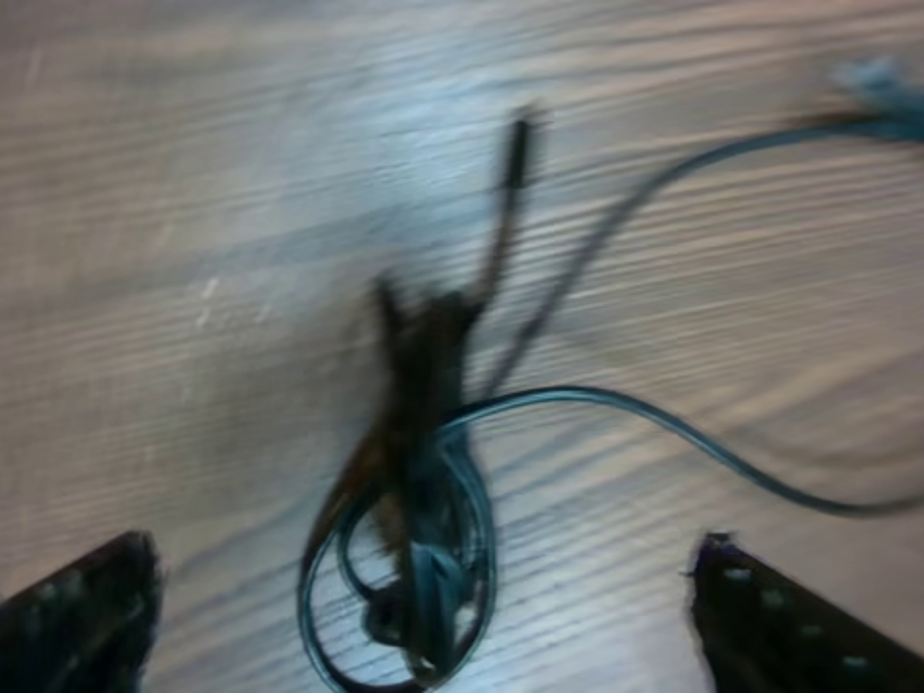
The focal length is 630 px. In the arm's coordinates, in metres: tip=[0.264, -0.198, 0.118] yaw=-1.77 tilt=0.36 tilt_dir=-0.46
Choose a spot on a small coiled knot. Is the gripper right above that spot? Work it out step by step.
Small coiled knot: pixel (430, 480)
Spot straight below the gripper: (395, 403)
Error right in the image ≈ 0.012 m
Error up in the image ≈ -0.025 m
Image right, in the arm's axes = (cos(yaw), sin(yaw)) = (cos(-1.77), sin(-1.77)) = (-0.198, -0.980)
Image up, in the arm's axes = (-sin(yaw), cos(yaw)) = (0.980, -0.198)
Move = error right · image right + error up · image up = 0.012 · (-0.198, -0.980) + (-0.025) · (0.980, -0.198) = (-0.027, -0.007) m
Goal = tip + move = (0.264, -0.198) + (-0.027, -0.007) = (0.237, -0.205) m
Distance to move = √((-0.027)² + (-0.007)²) = 0.028 m
Lined up (within 0.02 m)? 0.028 ≥ 0.02, so no
